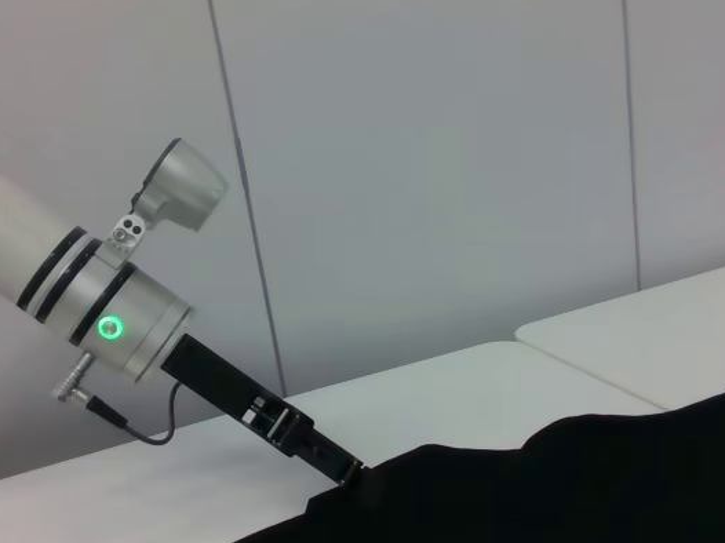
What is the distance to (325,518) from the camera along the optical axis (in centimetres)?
50.4

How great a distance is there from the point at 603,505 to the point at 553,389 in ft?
0.595

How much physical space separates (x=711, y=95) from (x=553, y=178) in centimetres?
18.8

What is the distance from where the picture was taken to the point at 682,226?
0.897 metres

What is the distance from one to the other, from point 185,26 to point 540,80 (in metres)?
0.336

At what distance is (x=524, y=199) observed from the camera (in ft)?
2.744

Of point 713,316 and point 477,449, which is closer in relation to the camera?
point 477,449

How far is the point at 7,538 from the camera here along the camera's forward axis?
56.2cm

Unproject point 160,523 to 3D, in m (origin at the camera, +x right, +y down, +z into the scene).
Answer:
(-0.134, 0.167, 0.552)

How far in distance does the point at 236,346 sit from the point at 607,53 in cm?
45.6

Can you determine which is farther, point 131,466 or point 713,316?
point 713,316

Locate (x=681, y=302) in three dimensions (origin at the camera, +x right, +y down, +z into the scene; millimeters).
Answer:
(306, 30, 812)

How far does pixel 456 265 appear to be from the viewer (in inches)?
32.80

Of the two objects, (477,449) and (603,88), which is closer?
(477,449)

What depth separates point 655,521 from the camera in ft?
1.535

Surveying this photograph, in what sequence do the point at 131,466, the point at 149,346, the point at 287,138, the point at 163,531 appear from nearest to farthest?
1. the point at 149,346
2. the point at 163,531
3. the point at 131,466
4. the point at 287,138

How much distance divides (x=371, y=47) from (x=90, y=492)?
1.451 ft

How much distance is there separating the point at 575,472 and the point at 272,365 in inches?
14.02

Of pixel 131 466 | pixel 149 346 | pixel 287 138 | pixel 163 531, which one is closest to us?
pixel 149 346

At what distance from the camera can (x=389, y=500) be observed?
0.518m

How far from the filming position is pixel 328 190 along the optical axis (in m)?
0.778

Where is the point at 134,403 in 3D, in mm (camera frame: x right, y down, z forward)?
(-209, 121, 765)

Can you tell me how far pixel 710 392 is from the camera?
0.620m
